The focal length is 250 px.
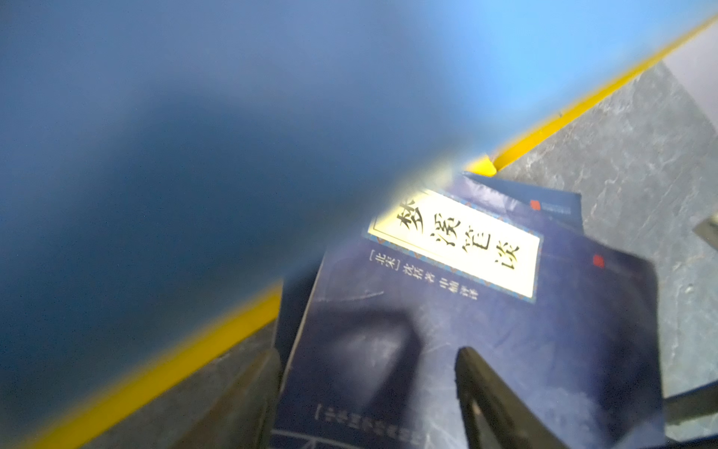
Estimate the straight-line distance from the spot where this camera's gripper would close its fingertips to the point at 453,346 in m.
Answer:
0.05

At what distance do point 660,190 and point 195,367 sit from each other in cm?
38.8

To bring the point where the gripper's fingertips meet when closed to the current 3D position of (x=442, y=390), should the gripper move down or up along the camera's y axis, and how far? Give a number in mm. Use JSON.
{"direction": "down", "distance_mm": 22}

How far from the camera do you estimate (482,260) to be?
13.1 cm

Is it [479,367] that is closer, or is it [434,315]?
[479,367]

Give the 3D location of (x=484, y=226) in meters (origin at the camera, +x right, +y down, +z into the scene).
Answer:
(0.065, 0.002, 0.135)

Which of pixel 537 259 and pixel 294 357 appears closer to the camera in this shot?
pixel 294 357

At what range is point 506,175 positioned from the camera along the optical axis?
202 millimetres

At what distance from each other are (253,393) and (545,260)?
14.9 cm

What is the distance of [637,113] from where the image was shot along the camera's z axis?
25.8 cm

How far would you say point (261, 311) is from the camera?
0.14 meters

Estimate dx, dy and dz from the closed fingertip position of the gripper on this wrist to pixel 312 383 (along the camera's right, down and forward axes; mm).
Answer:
(-20, 13, 12)

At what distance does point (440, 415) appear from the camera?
11.4 centimetres

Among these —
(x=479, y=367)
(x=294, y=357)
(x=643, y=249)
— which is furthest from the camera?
(x=643, y=249)

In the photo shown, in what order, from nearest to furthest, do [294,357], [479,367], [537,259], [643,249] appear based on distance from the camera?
1. [479,367]
2. [294,357]
3. [537,259]
4. [643,249]

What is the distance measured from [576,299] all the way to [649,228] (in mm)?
160

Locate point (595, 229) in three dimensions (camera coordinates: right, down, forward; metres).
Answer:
(0.191, 0.006, 0.206)

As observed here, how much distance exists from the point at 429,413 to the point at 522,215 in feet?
0.35

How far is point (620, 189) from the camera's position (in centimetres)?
22.4

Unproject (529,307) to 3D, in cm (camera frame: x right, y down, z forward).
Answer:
(8.6, 4.1, 13.0)

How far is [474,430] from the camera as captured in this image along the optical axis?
0.218ft

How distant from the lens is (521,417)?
0.201 ft

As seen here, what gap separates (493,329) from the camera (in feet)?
0.41

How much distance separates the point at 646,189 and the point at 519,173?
135 mm

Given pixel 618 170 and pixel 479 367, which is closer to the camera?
pixel 479 367

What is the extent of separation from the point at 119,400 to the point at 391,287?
134mm

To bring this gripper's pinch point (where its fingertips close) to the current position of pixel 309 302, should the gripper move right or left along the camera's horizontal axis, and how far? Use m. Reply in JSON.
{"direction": "left", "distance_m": 0.023}
